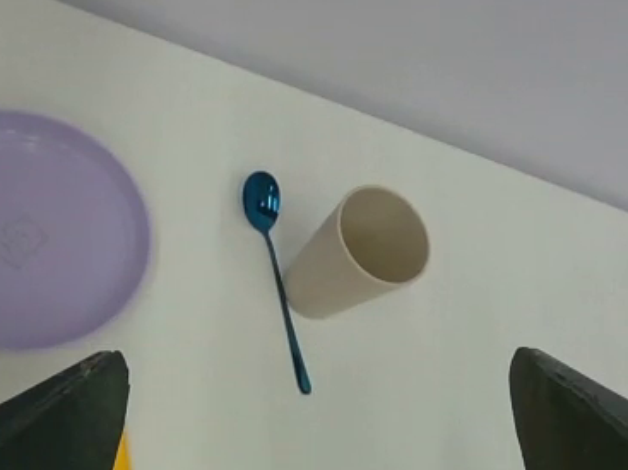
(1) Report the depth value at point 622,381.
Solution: about 78.2 cm
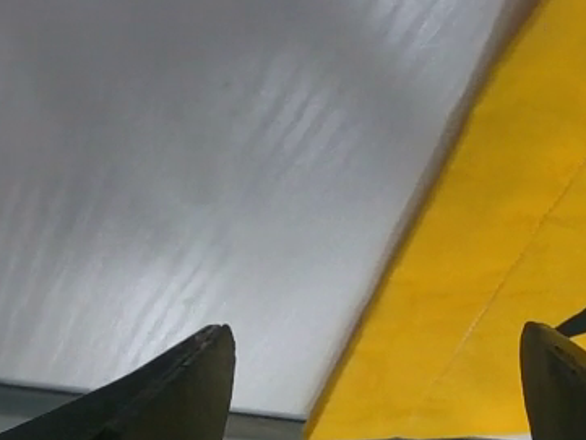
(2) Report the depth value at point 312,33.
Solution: about 13.2 cm
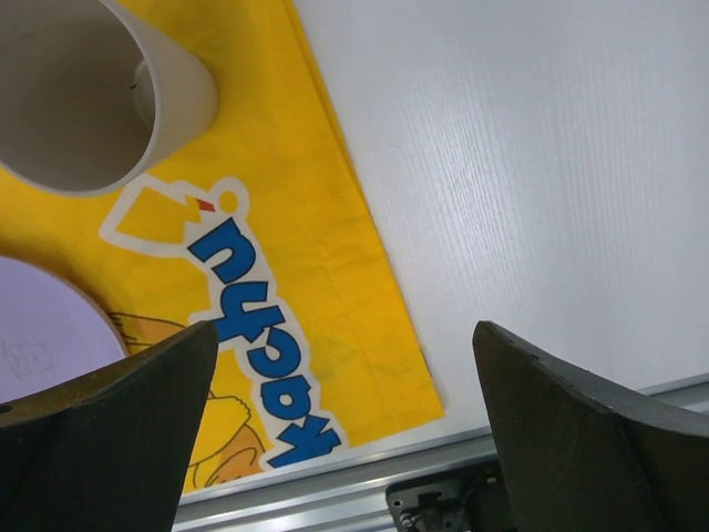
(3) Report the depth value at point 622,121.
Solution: about 30.0 cm
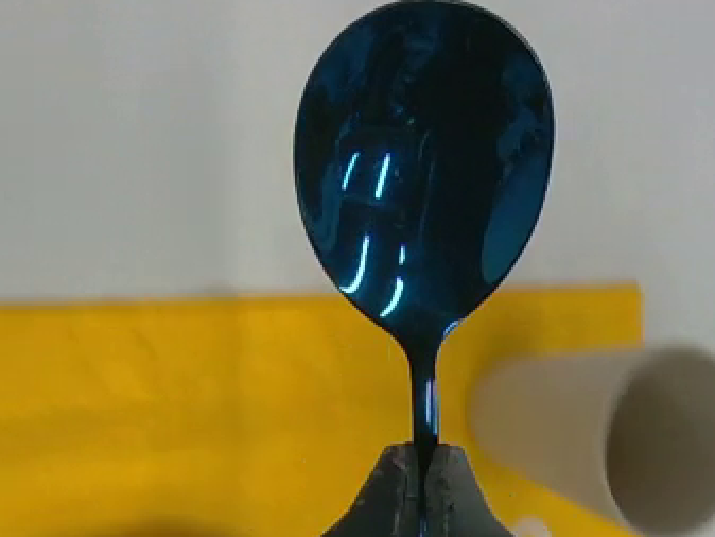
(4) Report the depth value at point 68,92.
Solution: about 38.2 cm
